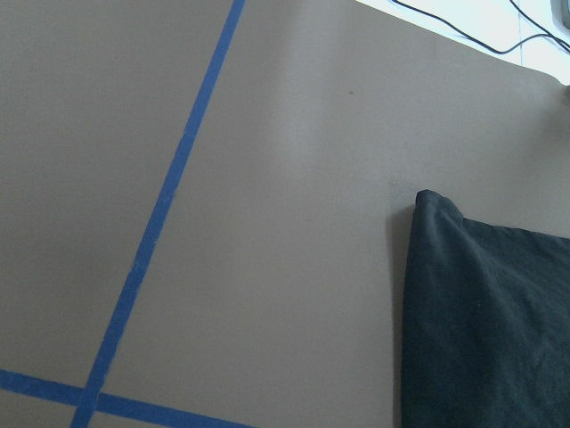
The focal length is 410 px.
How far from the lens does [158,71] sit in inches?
12.85

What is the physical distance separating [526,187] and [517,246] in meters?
0.067

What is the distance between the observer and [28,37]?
0.308 metres

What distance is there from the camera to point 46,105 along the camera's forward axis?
0.961ft

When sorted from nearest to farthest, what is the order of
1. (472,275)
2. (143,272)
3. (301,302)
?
(143,272) < (301,302) < (472,275)

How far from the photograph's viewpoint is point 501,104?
1.375 feet

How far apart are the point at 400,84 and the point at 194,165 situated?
8.44 inches

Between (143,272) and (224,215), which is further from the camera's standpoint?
(224,215)

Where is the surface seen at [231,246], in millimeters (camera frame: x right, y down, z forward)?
(-38, 21, 292)

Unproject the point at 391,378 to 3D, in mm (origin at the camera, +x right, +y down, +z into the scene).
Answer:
(74, 113, 288)

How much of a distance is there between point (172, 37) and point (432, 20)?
427 millimetres

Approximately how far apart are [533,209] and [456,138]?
0.317ft

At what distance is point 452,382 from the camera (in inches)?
11.35

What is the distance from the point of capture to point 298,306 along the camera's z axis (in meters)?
0.290

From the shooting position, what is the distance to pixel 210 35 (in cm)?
35.3

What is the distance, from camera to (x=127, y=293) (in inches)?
10.38

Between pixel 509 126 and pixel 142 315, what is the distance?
37.9cm

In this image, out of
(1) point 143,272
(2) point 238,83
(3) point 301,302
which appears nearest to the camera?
(1) point 143,272

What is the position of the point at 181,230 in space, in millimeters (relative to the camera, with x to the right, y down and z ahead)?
(-72, 10, 287)

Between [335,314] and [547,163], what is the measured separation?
27.8 centimetres

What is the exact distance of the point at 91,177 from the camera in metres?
0.283

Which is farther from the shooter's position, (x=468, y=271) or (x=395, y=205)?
(x=395, y=205)

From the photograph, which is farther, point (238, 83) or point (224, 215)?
point (238, 83)
